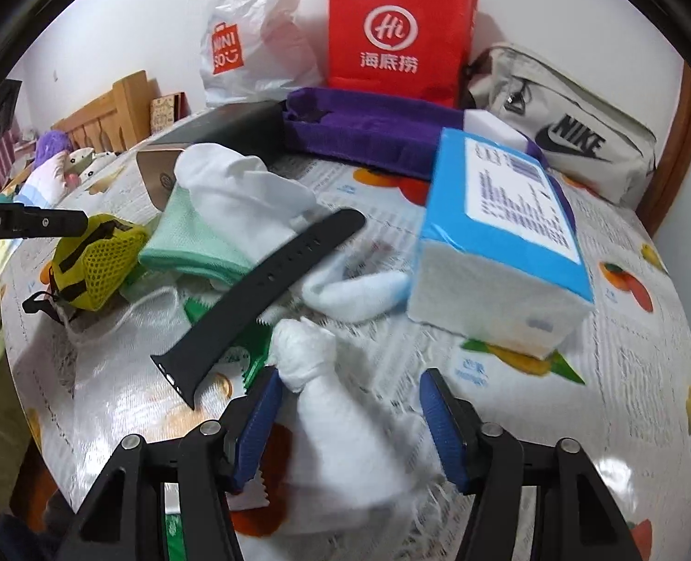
Estimate the camera's range to the knotted white rag seen at 339,424. No need to be exact.
4 in
Between the black watch strap seen at 262,295 and point 376,227, what's the distance? No need to be exact.
4 in
Tell me the distance from the viewpoint to the green wrapper seen at 252,355. No need to be exact.
5 in
which is nearer, point 460,390 or point 330,482
Point 330,482
How far into the scene is the black watch strap seen at 262,295, counting from the camera? No need to be exact.
5 in
How far into the scene is point 277,351, counting from the camera? No need to be exact.
5 in
Check if point 376,227 is closer to camera than point 425,364. Write 1 for yes and 0 for no.
0
Is it more than 10 in from the camera to point 483,310? Write 1 for yes and 0 for no.
0
